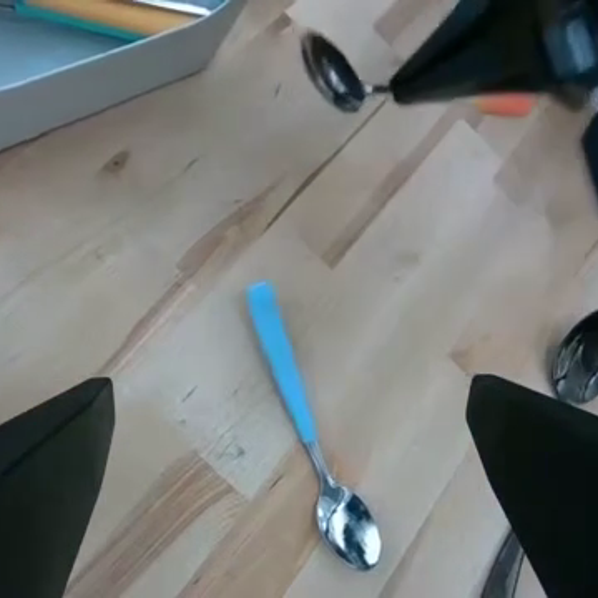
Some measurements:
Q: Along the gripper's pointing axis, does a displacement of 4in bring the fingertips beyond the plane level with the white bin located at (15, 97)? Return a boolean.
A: False
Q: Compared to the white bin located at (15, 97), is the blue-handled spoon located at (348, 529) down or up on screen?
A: Down.
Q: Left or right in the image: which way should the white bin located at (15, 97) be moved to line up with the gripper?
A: Right.
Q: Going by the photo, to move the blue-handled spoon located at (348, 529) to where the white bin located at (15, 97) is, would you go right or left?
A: Left.
